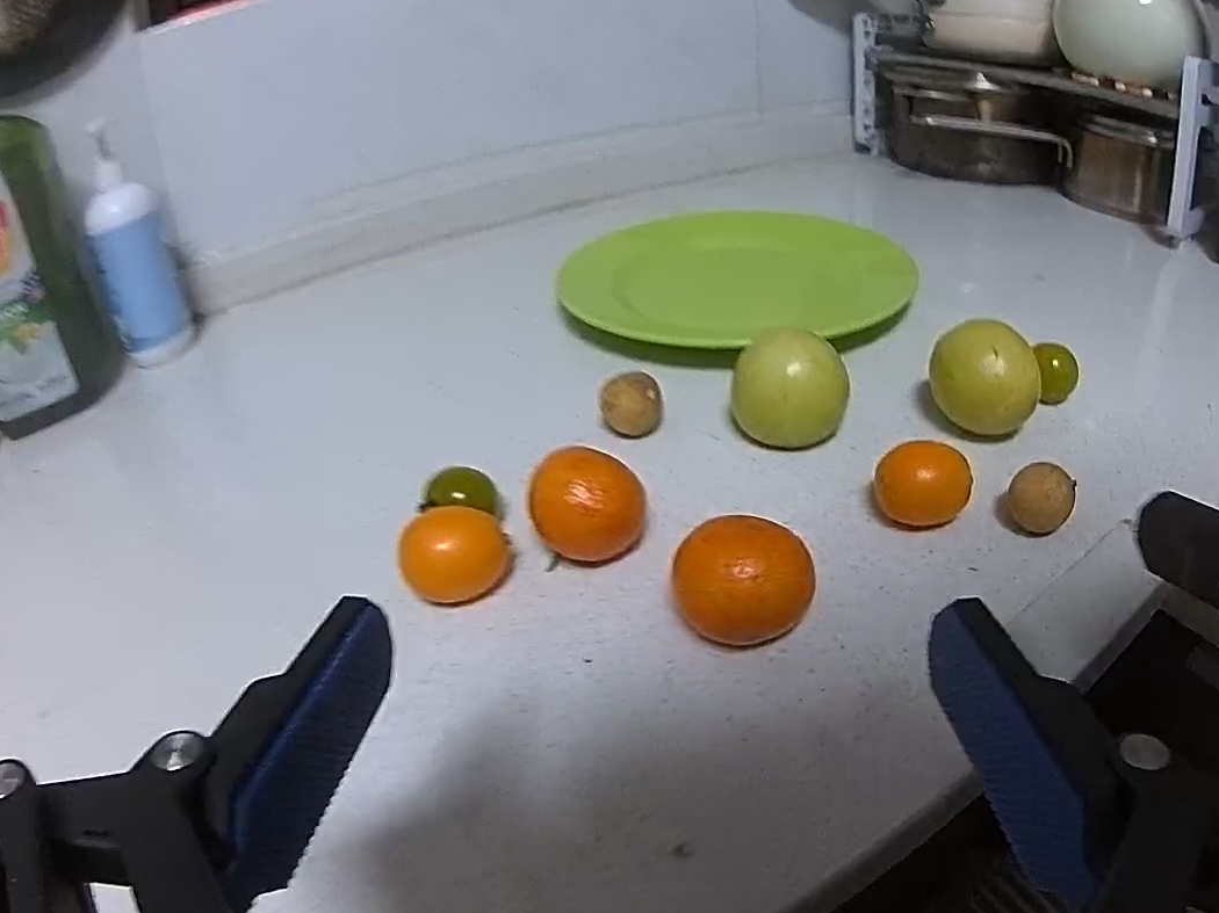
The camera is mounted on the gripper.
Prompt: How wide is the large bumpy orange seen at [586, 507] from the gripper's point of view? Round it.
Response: 0.04 m

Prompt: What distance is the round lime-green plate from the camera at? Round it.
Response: 0.46 m

